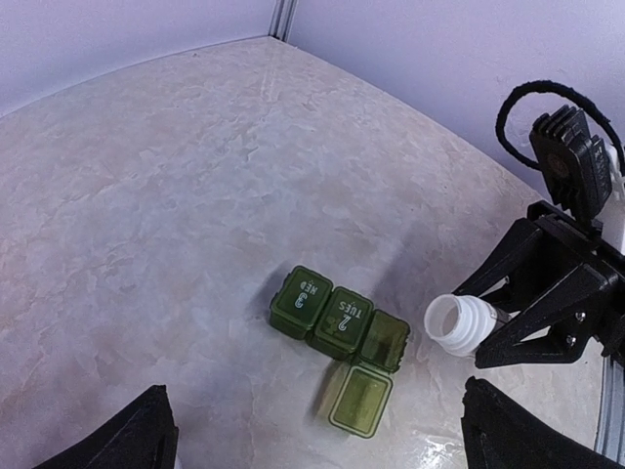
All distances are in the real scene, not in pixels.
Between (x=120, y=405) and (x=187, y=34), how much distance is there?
557mm

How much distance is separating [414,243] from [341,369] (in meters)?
0.143

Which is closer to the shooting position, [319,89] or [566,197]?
[566,197]

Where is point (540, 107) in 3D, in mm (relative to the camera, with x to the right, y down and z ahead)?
(374, -210, 457)

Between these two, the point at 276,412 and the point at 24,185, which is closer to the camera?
the point at 276,412

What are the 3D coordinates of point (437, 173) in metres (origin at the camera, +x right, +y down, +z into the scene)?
(0.151, -0.075, 0.399)

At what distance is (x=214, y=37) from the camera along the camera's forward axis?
540 millimetres

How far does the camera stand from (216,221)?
264 millimetres

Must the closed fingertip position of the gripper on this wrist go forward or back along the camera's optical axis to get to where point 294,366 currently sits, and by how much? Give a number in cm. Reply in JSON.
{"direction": "forward", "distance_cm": 10.9}

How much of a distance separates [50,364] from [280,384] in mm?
145

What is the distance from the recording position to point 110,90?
0.353 meters

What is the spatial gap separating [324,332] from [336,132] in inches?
10.61

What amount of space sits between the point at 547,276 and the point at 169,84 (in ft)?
1.473

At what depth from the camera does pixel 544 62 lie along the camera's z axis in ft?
1.360

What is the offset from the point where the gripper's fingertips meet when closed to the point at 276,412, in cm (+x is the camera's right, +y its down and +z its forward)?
(-2.3, 5.2, 8.7)

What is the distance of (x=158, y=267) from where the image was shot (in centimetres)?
22.4

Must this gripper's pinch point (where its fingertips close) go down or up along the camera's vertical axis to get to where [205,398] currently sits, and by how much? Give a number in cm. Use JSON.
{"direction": "down", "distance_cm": 4.2}

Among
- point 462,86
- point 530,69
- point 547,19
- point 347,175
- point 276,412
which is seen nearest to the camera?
point 276,412

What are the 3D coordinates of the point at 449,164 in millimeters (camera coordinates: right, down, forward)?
(179, -93, 425)

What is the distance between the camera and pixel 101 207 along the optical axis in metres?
0.242

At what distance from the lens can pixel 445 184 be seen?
38.8 centimetres

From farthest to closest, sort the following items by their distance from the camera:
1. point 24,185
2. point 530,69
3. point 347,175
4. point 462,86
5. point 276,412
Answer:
point 462,86 → point 530,69 → point 347,175 → point 24,185 → point 276,412

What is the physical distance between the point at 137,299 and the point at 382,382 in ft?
0.536

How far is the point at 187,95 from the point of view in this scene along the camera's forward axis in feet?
1.246

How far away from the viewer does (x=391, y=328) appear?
215 millimetres

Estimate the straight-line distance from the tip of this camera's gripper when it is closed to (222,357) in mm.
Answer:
118

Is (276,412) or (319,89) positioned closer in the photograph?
(276,412)
